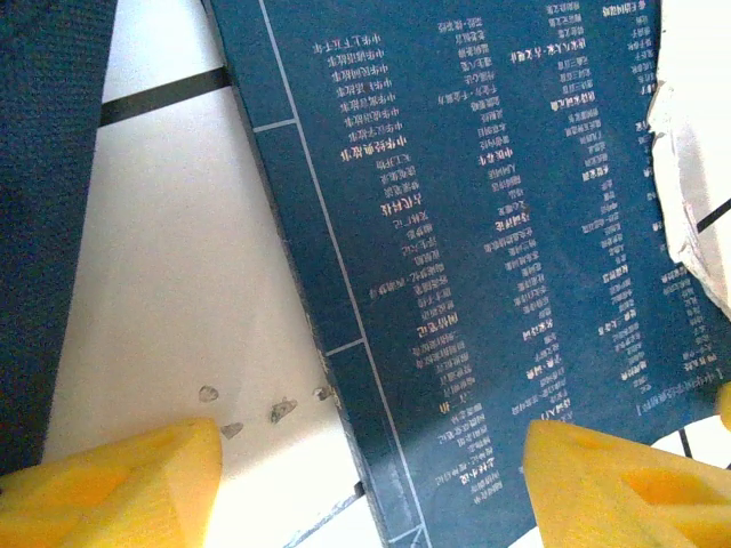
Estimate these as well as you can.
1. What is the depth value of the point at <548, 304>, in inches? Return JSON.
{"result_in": 4.9}
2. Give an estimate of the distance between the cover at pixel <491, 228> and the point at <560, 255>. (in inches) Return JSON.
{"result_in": 1.0}
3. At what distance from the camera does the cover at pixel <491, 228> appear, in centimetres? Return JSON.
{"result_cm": 11.6}
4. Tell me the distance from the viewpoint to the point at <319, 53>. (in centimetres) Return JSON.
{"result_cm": 9.7}
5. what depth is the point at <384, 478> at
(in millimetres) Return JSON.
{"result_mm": 106}
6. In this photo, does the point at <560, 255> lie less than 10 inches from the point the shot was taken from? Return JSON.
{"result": true}
